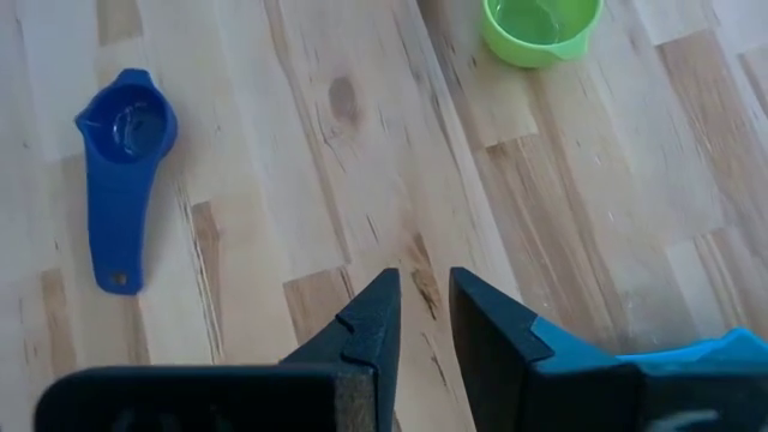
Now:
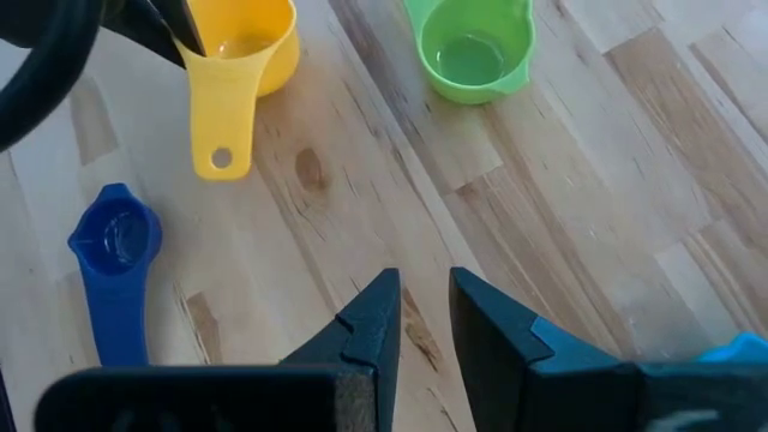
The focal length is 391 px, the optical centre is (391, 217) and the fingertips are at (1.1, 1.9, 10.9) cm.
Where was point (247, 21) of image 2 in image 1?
out of view
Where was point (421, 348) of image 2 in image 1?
[424, 295]
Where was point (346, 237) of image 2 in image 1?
[368, 173]
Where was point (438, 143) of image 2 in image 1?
[478, 98]
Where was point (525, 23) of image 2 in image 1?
out of view
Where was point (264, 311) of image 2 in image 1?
[271, 232]
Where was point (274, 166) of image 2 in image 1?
[306, 88]
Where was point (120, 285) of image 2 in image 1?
[125, 176]
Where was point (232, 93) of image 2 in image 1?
out of view
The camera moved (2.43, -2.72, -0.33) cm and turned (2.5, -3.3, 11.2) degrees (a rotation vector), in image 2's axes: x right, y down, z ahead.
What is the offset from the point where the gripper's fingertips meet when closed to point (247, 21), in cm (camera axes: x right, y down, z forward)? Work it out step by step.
Match in image 1: out of view, so can't triangulate
Estimated depth ≈ 26.2 cm
Right of the camera ≈ -9.8 cm
Down from the camera ≈ -13.3 cm
From the fingertips = (right, down, depth) - fingertips = (-9.8, -13.3, 26.2) - (1.1, 1.9, 10.9) = (-10.9, -15.2, 15.3) cm
Between the fingers? no
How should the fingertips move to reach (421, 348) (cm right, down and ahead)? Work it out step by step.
Match in image 1: (424, 295)
Lens distortion: small
Corrected for the turn = (424, 295) rotated by (-2.5, 3.3, -11.2) degrees = (464, 303)
Parallax in y = 303 - 348 = -45 px
Pixels from centre = 303 - 217 = 86 px
Depth = (focal length * move down - pixels from centre * move ahead) / parallax = (391 * (-2.72) - 86 * (-0.33)) / (-45) = (-1063.52 - (-28.38)) / (-45) = -1035.14 / (-45) = 23.0 cm
Right of the camera = (x - centre x) * depth / focal length = (421 - 391) * 23.0 / 391 = 1.8 cm
Down from the camera = (y - centre y) * depth / focal length = (348 - 217) * 23.0 / 391 = 7.7 cm
From the fingertips = (right, down, depth) - fingertips = (1.8, 7.7, 23.0) - (1.1, 1.9, 10.9) = (0.7, 5.8, 12.1) cm
Between the fingers? no
